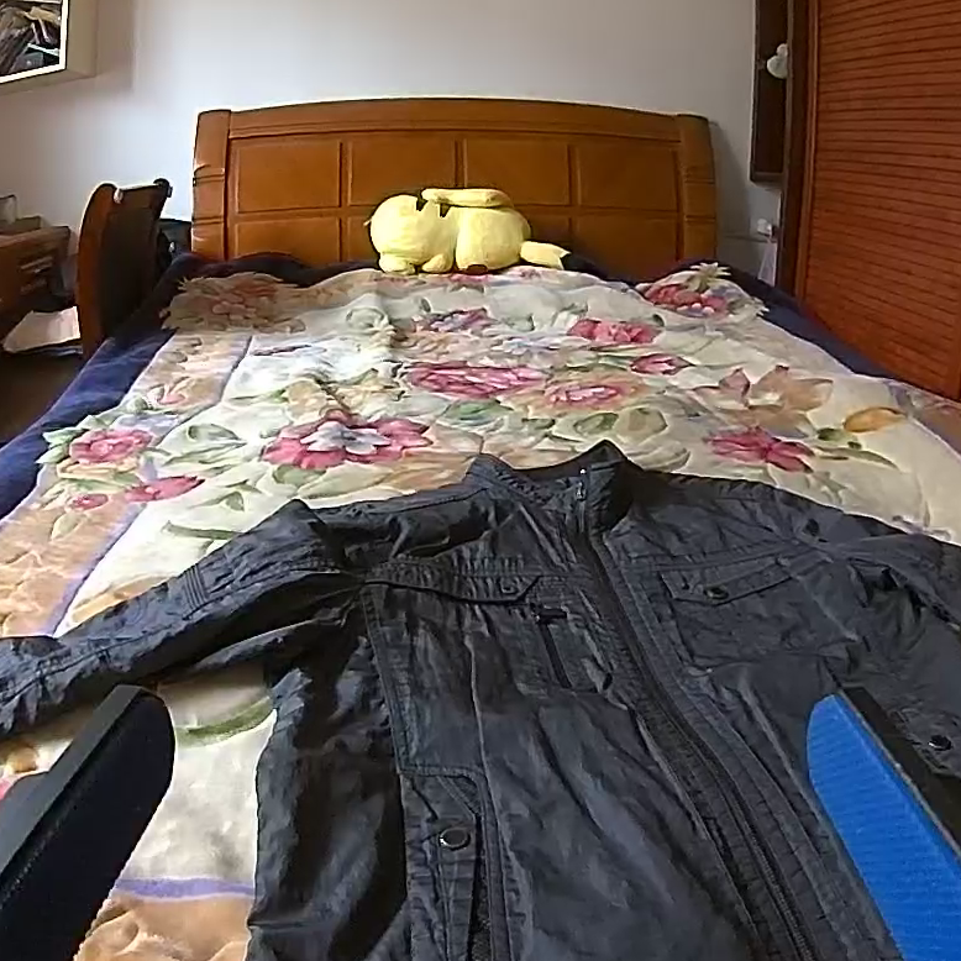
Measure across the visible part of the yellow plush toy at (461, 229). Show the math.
True size ≈ 35.9 cm
Edge pixels: (370, 234), (529, 226)
Size in the image = √((529 - 370)² + (234 - 226)²) = 159 px
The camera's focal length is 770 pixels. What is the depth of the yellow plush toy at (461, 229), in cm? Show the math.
Depth = focal length × true size / size in the image = 770 × 35.9 / 159 = 173.9 cm
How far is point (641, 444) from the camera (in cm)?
87.0
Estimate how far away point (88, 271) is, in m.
1.16
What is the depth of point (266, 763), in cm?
38.5
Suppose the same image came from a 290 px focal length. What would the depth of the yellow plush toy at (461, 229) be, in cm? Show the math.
Depth = focal length × true size / size in the image = 290 × 35.9 / 159 = 65.5 cm
